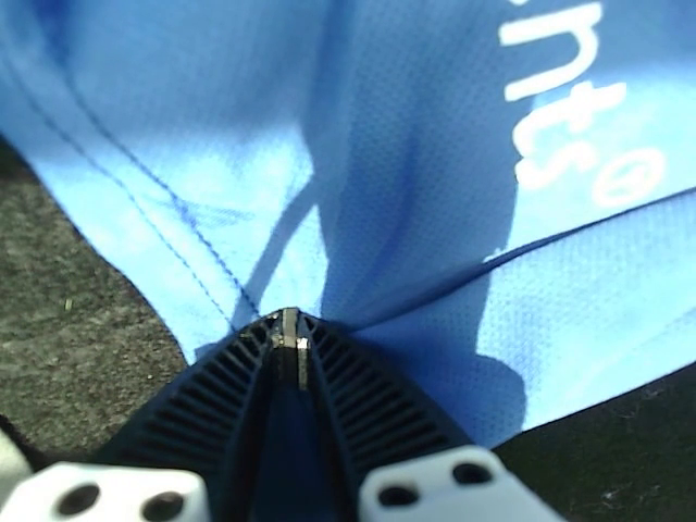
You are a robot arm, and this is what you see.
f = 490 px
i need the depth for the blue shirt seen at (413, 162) 10.7 cm
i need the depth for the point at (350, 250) 11.6 cm
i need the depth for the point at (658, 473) 15.4 cm
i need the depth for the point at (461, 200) 11.1 cm
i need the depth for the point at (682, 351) 12.4 cm
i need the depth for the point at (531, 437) 14.2 cm
